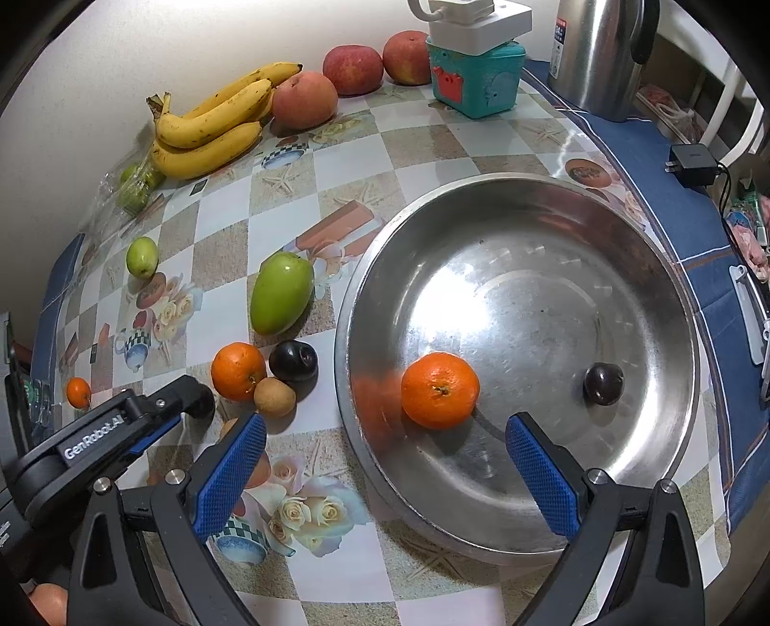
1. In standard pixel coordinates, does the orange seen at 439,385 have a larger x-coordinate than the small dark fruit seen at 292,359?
yes
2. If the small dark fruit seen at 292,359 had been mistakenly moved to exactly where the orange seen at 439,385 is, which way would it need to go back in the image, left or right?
left
